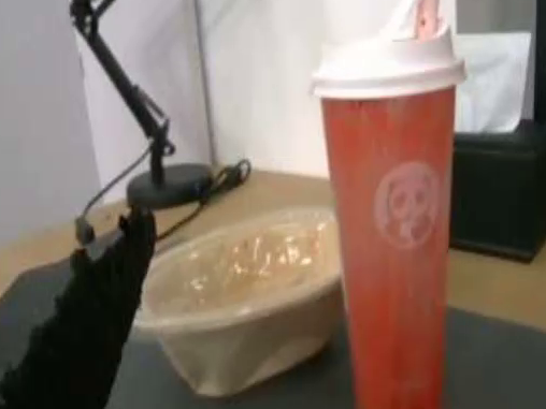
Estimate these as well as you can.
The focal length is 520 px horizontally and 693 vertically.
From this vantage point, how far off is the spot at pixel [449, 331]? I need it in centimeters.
42.9 cm from the camera.
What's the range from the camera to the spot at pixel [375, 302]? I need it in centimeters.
Around 29.3 cm.
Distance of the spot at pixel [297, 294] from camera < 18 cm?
no
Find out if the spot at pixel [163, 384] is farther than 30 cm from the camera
yes
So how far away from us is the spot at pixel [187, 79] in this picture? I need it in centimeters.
I'd say 105.3 cm.
